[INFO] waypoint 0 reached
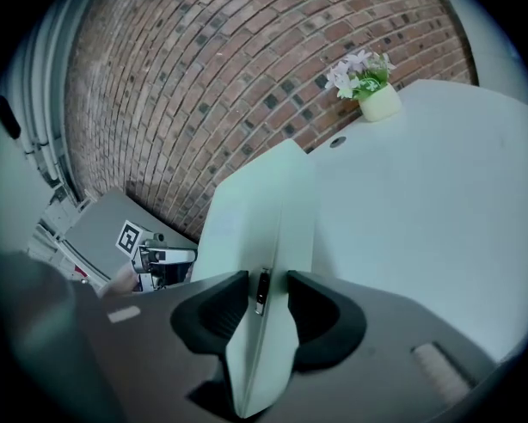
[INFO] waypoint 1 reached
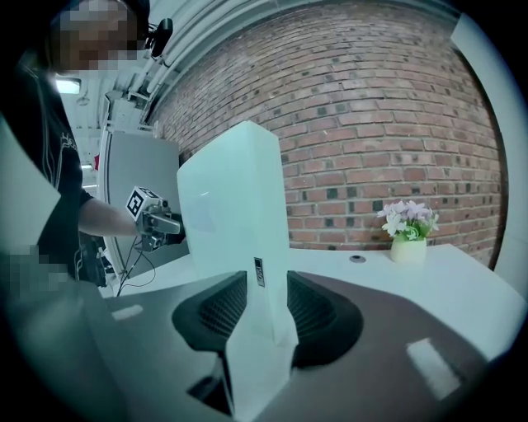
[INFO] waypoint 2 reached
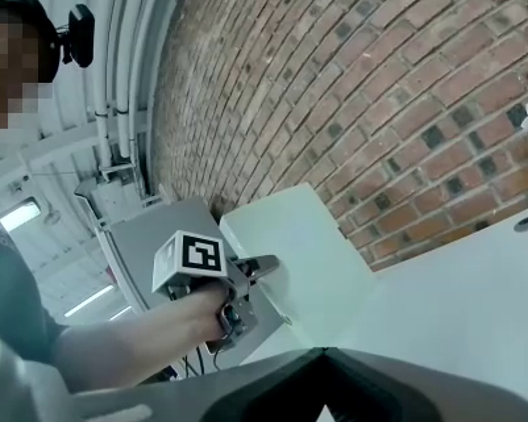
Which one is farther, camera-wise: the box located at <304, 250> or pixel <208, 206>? Farther: pixel <208, 206>
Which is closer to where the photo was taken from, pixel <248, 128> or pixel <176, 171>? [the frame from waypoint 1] Going with pixel <248, 128>.
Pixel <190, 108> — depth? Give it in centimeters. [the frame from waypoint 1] It's 79.3 centimeters away.
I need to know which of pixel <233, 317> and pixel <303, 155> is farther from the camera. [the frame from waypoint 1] pixel <303, 155>
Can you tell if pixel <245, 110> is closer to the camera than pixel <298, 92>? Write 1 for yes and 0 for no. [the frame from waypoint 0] 0
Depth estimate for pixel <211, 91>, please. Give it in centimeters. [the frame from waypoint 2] Approximately 90.8 centimeters.
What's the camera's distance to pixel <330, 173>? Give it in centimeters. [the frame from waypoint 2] It's about 57.1 centimeters away.
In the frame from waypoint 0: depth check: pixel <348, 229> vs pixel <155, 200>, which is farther I think pixel <155, 200>.
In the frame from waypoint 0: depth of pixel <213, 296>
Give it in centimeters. 6.4 centimeters, roughly.
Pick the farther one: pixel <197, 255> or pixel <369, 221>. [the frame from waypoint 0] I think pixel <197, 255>.
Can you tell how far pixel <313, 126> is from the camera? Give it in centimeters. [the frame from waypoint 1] 44.7 centimeters from the camera.
